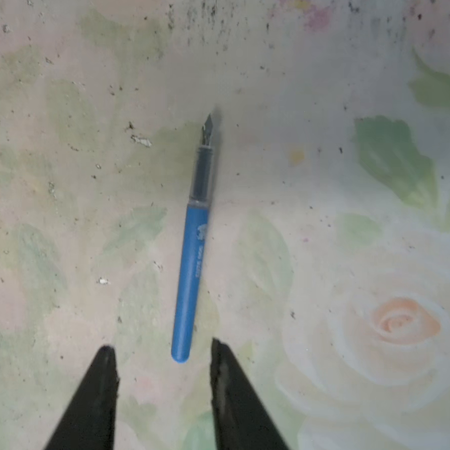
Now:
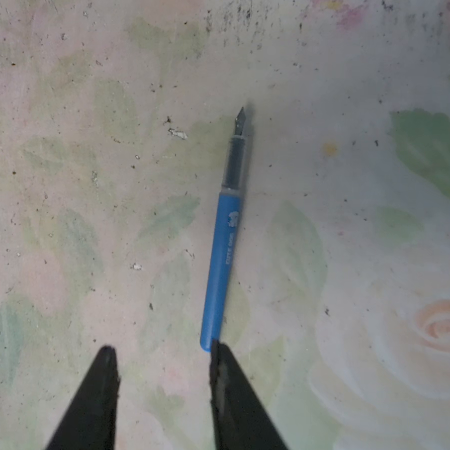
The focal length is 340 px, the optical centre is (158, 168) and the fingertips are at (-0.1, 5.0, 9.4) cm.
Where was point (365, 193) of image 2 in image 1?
[329, 200]
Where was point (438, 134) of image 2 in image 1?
[398, 141]
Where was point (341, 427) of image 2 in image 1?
[305, 418]
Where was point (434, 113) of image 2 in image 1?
[394, 120]
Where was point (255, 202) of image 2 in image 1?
[223, 211]
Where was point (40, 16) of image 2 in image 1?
out of view
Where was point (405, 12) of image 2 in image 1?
[370, 15]
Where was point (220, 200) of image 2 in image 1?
[187, 212]
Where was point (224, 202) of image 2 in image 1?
[192, 215]
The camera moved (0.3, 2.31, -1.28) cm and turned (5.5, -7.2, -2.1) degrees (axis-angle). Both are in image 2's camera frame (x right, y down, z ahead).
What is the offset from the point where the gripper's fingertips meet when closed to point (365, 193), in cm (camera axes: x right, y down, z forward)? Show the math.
In image 1: (329, 200)
Lens distortion: small
Corrected for the turn = (329, 200) rotated by (-5.5, 7.2, 2.1) degrees = (388, 245)
Parallax in y = 245 - 193 = 52 px
Pixels from centre = 245 - 168 = 77 px
Depth = (focal length * move down - pixels from centre * move ahead) / parallax = (340 * 2.31 - 77 * (-1.28)) / 52 = (785.4 - (-98.56)) / 52 = 883.96 / 52 = 17.0 cm
Right of the camera: about 10.3 cm
Down from the camera: about 1.1 cm
From the fingertips = (right, down, depth) - fingertips = (10.3, 1.1, 17.0) - (-0.1, 5.0, 9.4) = (10.4, -3.9, 7.6) cm
Would the fingertips close on that exact spot? no
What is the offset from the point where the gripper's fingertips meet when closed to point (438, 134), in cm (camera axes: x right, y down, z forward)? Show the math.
In image 1: (398, 141)
Lens distortion: small
Corrected for the turn = (398, 141) rotated by (-5.5, 7.2, 2.1) degrees = (468, 183)
Parallax in y = 183 - 134 = 49 px
Pixels from centre = 183 - 168 = 15 px
Depth = (focal length * move down - pixels from centre * move ahead) / parallax = (340 * 2.31 - 15 * (-1.28)) / 49 = (785.4 - (-19.2)) / 49 = 804.6 / 49 = 16.4 cm
Right of the camera = (x - centre x) * depth / focal length = (438 - 158) * 16.4 / 340 = 13.5 cm
Down from the camera = (y - centre y) * depth / focal length = (134 - 168) * 16.4 / 340 = -1.6 cm
From the fingertips = (right, down, depth) - fingertips = (13.5, -1.6, 16.4) - (-0.1, 5.0, 9.4) = (13.6, -6.6, 7.0) cm
Would the fingertips close on that exact spot? no
